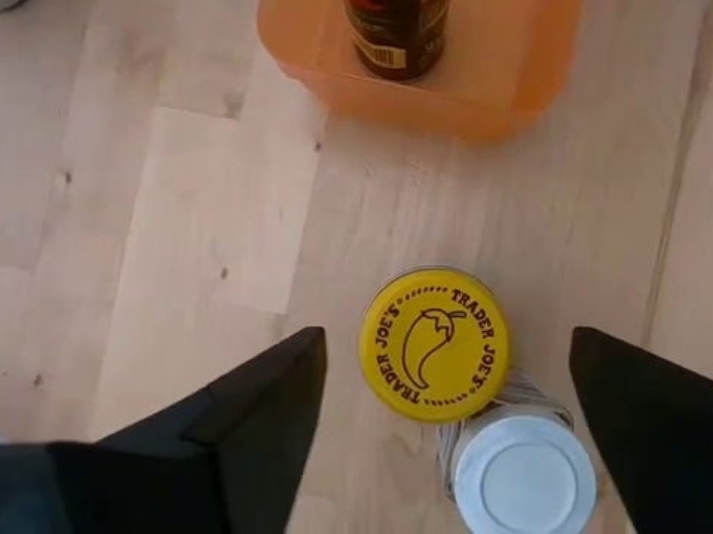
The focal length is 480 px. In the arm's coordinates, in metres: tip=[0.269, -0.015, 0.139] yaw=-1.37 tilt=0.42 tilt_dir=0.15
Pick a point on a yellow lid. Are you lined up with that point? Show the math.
Yellow lid: at (432, 338)
Going straight down, the gripper lands at: (432, 342)
Error right in the image ≈ 0.000 m
Error up in the image ≈ 0.001 m
Image right, in the arm's axes = (cos(yaw), sin(yaw)) = (cos(-1.37), sin(-1.37)) = (0.199, -0.980)
Image up, in the arm's axes = (-sin(yaw), cos(yaw)) = (0.980, 0.199)
Move = error right × image right + error up × image up = 0.000 × (0.199, -0.980) + 0.001 × (0.980, 0.199) = (0.001, 0.000) m
Target = tip + move = (0.269, -0.015) + (0.001, 0.000) = (0.270, -0.015) m
Length of the move = √(0.001² + 0.000²) = 0.001 m
Lined up (within 0.02 m)? 0.001 < 0.02, so yes
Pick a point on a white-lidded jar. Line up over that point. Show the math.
White-lidded jar: at (522, 466)
Going straight down, the gripper lands at: (432, 342)
Error right in the image ≈ 0.027 m
Error up in the image ≈ -0.039 m
Image right, in the arm's axes = (cos(yaw), sin(yaw)) = (cos(-1.37), sin(-1.37)) = (0.199, -0.980)
Image up, in the arm's axes = (-sin(yaw), cos(yaw)) = (0.980, 0.199)
Move = error right × image right + error up × image up = 0.027 × (0.199, -0.980) + (-0.039) × (0.980, 0.199) = (-0.033, -0.034) m
Target = tip + move = (0.269, -0.015) + (-0.033, -0.034) = (0.236, -0.049) m
Length of the move = √((-0.033)² + (-0.034)²) = 0.047 m
Lined up before the move (within 0.02 m)? 0.047 ≥ 0.02, so no
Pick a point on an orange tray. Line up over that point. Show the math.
Orange tray: at (492, 86)
Going straight down, the gripper lands at: (432, 342)
Error right in the image ≈ 0.041 m
Error up in the image ≈ 0.127 m
Image right, in the arm's axes = (cos(yaw), sin(yaw)) = (cos(-1.37), sin(-1.37)) = (0.199, -0.980)
Image up, in the arm's axes = (-sin(yaw), cos(yaw)) = (0.980, 0.199)
Move = error right × image right + error up × image up = 0.041 × (0.199, -0.980) + 0.127 × (0.980, 0.199) = (0.133, -0.015) m
Target = tip + move = (0.269, -0.015) + (0.133, -0.015) = (0.402, -0.030) m
Length of the move = √(0.133² + (-0.015)²) = 0.134 m
Lined up before the move (within 0.02 m)? 0.134 ≥ 0.02, so no
